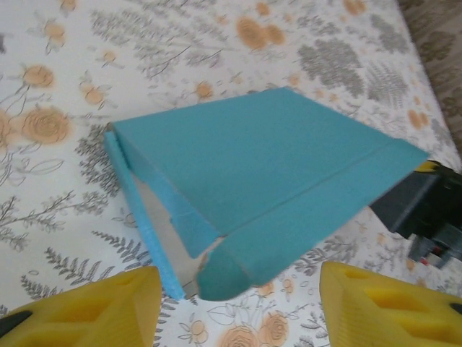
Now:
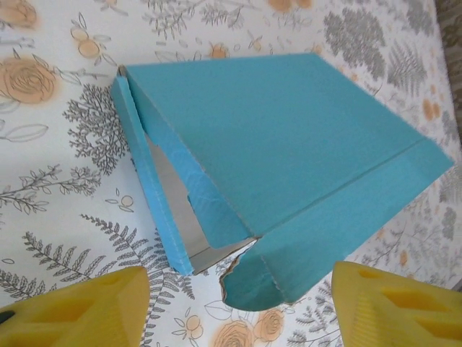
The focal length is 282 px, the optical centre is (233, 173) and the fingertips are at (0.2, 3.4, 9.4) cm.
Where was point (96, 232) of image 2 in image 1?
[105, 246]
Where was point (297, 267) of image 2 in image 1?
[263, 255]
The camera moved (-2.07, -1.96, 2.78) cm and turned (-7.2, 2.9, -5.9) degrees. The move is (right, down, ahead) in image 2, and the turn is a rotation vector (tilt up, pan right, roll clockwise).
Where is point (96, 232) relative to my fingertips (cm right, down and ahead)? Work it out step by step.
Same point in image 1: (105, 246)
Lens distortion: small
With the camera's turn undone = (105, 246) rotated by (7.2, -2.9, 5.9) degrees = (85, 196)
Disparity in y = 196 - 232 = -36 px
Pixels from centre = 196 - 173 = 23 px
Depth = (focal length * move down - pixels from centre * move ahead) / disparity = (282 * (-1.96) - 23 * 2.78) / (-36) = (-552.72 - 63.94) / (-36) = -616.66 / (-36) = 17.1 cm
Right of the camera = (x - centre x) * depth / focal length = (96 - 233) * 17.1 / 282 = -8.3 cm
Down from the camera = (y - centre y) * depth / focal length = (232 - 173) * 17.1 / 282 = 3.6 cm
Offset = (right, down, depth) - fingertips = (-8.3, 3.6, 17.1) - (0.2, 3.4, 9.4) = (-8.5, 0.2, 7.7) cm
Between the fingers? no
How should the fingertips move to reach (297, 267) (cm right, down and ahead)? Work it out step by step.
Same point in image 1: (263, 255)
Lens distortion: small
With the camera's turn undone = (263, 255) rotated by (7.2, -2.9, 5.9) degrees = (241, 219)
Disparity in x = 241 - 297 = -56 px
Pixels from centre = 241 - 233 = 8 px
Depth = (focal length * move right - pixels from centre * move ahead) / disparity = (282 * (-2.07) - 8 * 2.78) / (-56) = (-583.74 - 22.24) / (-56) = -605.98 / (-56) = 10.8 cm
Right of the camera = (x - centre x) * depth / focal length = (297 - 233) * 10.8 / 282 = 2.5 cm
Down from the camera = (y - centre y) * depth / focal length = (267 - 173) * 10.8 / 282 = 3.6 cm
Offset = (right, down, depth) - fingertips = (2.5, 3.6, 10.8) - (0.2, 3.4, 9.4) = (2.3, 0.2, 1.4) cm
Between the fingers? maybe
